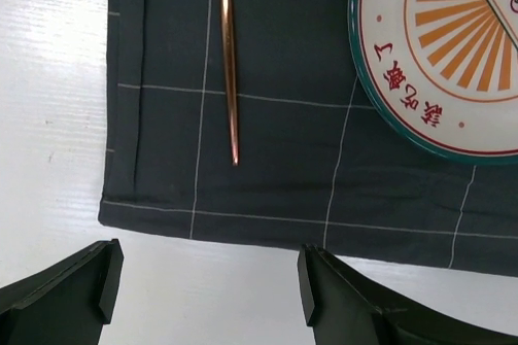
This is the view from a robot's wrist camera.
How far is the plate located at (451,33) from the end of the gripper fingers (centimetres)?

roughly 21.5 centimetres

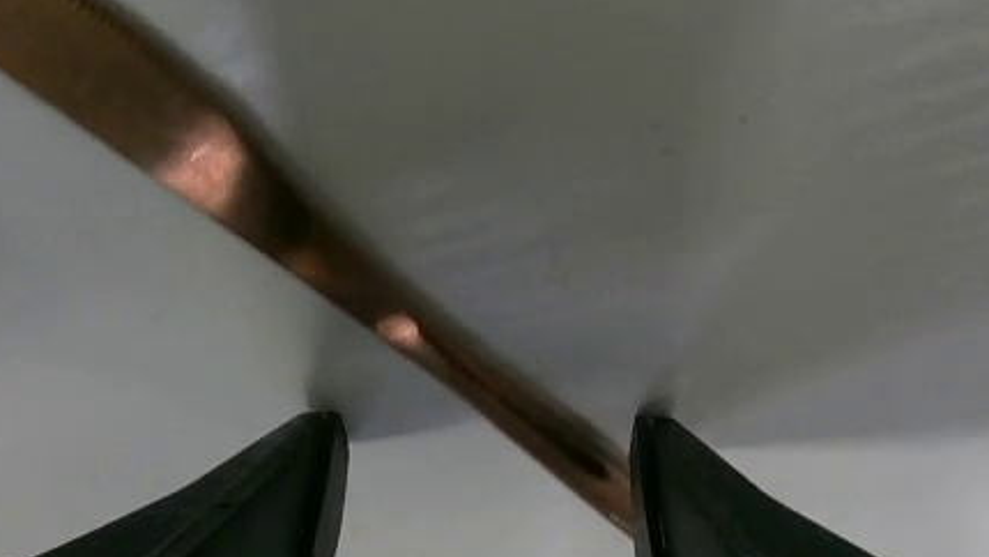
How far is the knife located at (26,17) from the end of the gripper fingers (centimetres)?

roughly 8.8 centimetres

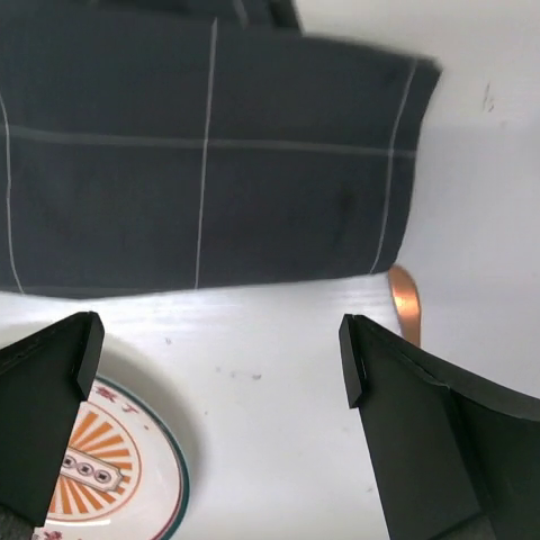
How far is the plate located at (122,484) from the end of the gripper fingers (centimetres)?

roughly 25.0 centimetres

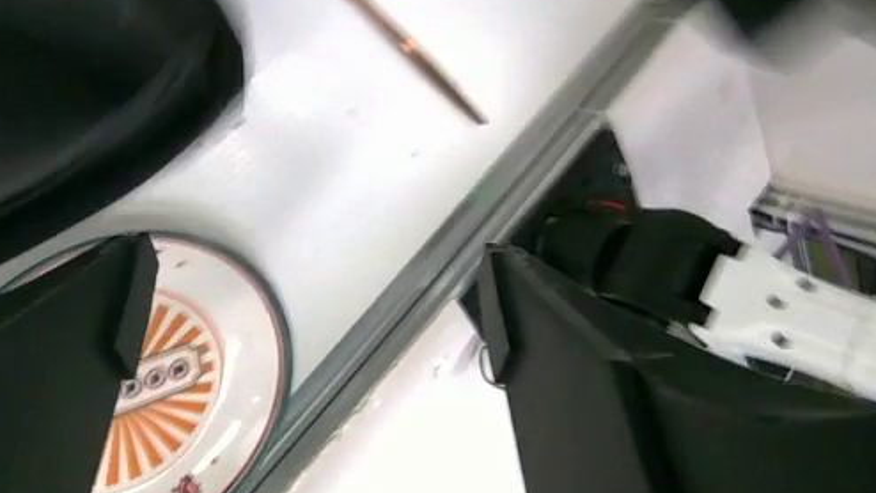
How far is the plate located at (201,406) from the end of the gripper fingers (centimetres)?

roughly 30.0 centimetres

